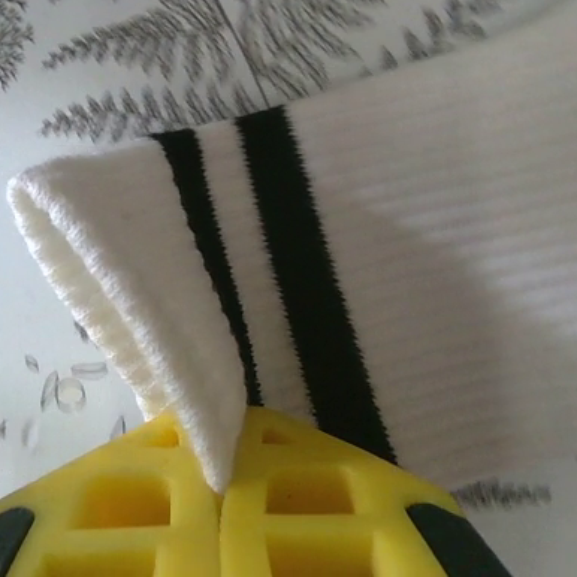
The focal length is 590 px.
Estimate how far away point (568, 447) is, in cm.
10.5
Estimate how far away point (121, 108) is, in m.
0.112
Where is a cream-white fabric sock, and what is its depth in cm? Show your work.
Pixel: (423, 259)
Endpoints: (351, 86), (488, 472)
Apparent span = √((488 − 351)² + (472 − 86)²) = 410 px
True span ≈ 7.5 cm
Distance from the camera = focal length × true span / apparent span = 590 × 7.5 / 410 = 10.8 cm
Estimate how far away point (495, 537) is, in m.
0.109
